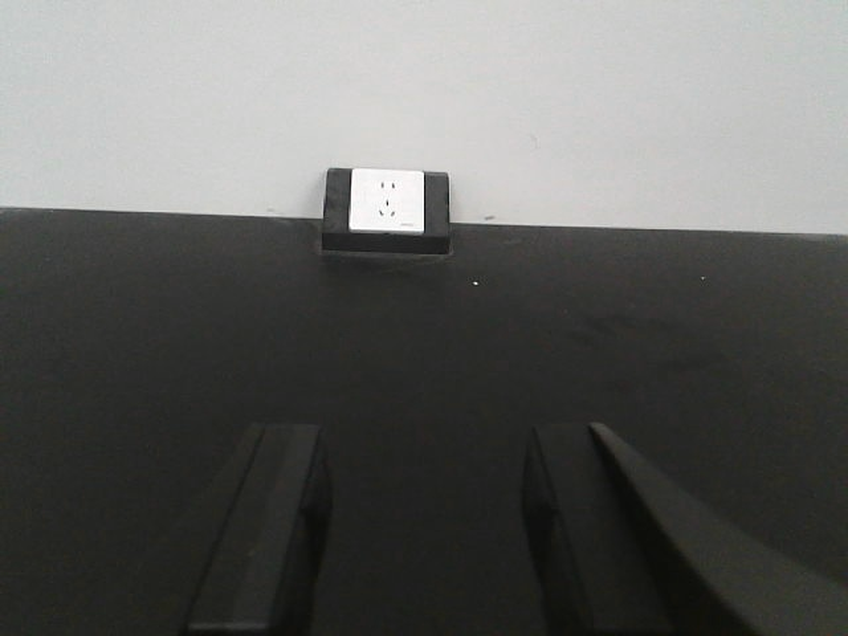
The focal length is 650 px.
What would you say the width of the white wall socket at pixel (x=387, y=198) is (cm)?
8.5

